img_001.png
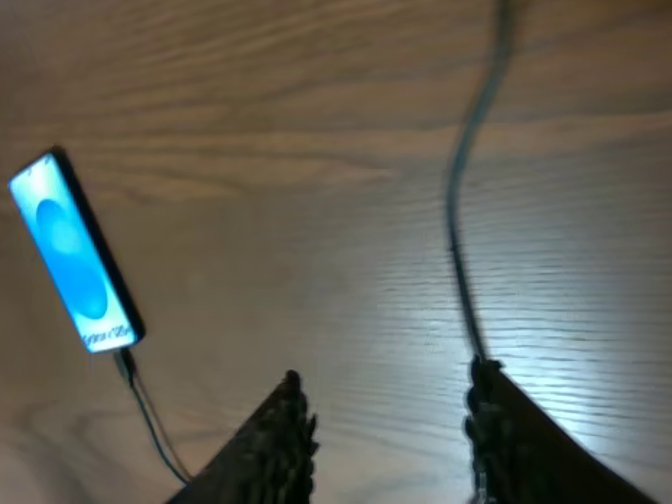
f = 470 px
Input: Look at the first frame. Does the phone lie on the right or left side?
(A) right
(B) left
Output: B
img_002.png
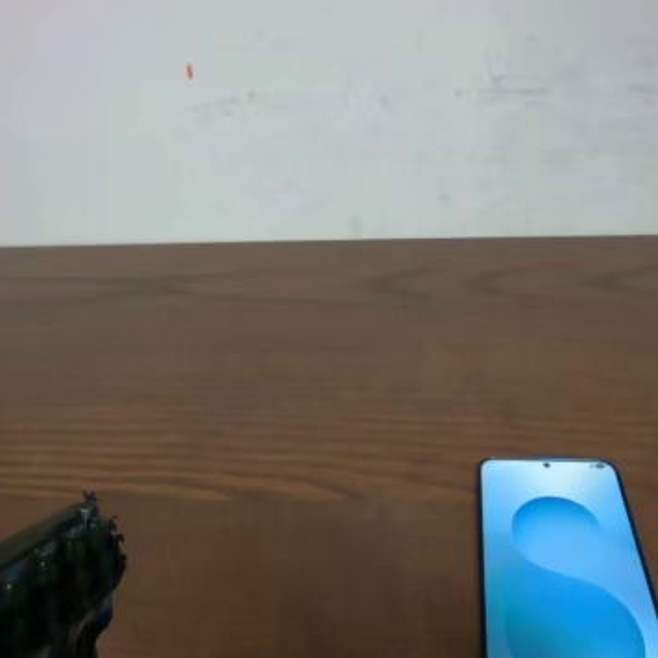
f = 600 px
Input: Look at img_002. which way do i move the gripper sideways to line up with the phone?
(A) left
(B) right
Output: B
